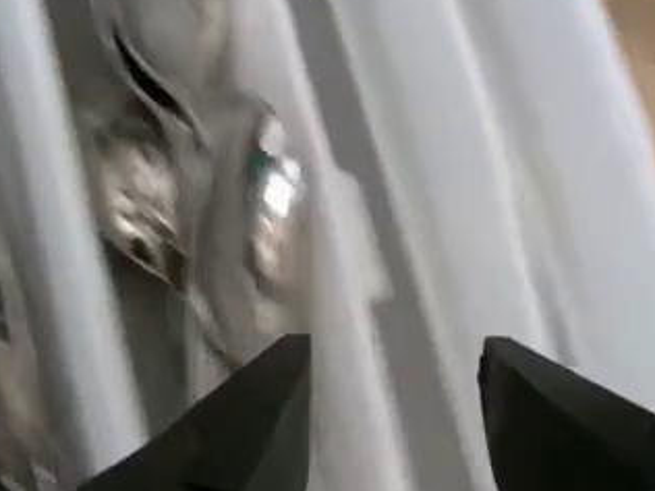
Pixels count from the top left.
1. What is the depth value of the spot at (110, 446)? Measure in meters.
~0.139 m
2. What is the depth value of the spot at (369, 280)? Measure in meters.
~0.209 m
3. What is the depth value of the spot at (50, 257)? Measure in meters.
~0.147 m
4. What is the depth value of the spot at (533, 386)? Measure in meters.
~0.083 m
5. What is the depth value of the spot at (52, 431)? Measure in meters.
~0.143 m
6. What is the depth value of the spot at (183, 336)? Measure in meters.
~0.163 m
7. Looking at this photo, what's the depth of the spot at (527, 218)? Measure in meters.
~0.251 m
